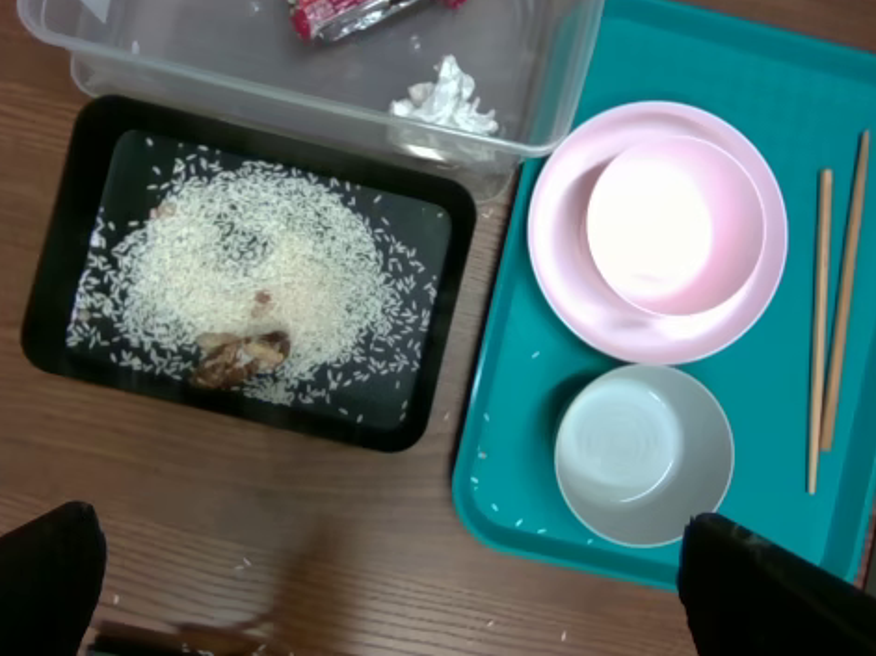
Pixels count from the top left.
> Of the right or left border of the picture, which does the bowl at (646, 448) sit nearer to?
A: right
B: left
A
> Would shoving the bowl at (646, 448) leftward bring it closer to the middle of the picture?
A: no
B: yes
B
